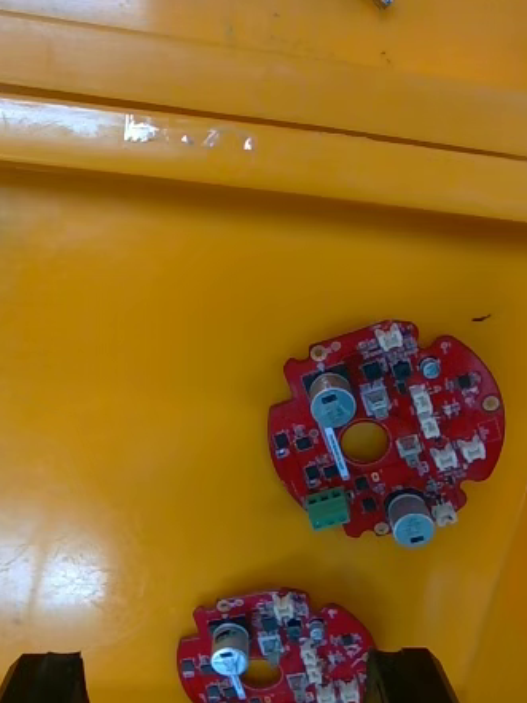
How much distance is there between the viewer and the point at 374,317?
0.242 metres

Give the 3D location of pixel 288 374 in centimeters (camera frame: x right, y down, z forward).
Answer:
(0.9, 0.9, 24.0)

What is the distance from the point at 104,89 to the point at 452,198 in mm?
91

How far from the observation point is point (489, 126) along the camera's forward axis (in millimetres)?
163

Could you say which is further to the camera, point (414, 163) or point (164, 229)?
point (164, 229)

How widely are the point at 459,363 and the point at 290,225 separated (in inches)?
3.20

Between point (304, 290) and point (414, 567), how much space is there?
139 mm

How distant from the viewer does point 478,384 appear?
24.1 cm

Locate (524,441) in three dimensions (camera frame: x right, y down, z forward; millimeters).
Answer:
(110, 38, 268)

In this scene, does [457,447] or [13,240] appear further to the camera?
[457,447]

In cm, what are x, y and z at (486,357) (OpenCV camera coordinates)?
(8.8, 0.2, 25.3)

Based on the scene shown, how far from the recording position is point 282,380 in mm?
244

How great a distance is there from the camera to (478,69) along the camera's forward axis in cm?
22.1

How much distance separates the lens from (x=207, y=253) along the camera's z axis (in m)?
0.226

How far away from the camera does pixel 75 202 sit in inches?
8.44

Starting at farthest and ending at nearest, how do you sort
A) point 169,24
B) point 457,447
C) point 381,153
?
point 457,447
point 169,24
point 381,153

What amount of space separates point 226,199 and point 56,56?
0.281 ft

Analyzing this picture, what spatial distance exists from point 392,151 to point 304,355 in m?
0.098

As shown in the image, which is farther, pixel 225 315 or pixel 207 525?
pixel 207 525

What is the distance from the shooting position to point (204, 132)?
153 millimetres

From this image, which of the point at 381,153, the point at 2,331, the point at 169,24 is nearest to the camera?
the point at 381,153

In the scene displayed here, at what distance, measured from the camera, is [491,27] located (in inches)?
8.56

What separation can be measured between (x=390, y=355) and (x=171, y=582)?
13.6cm
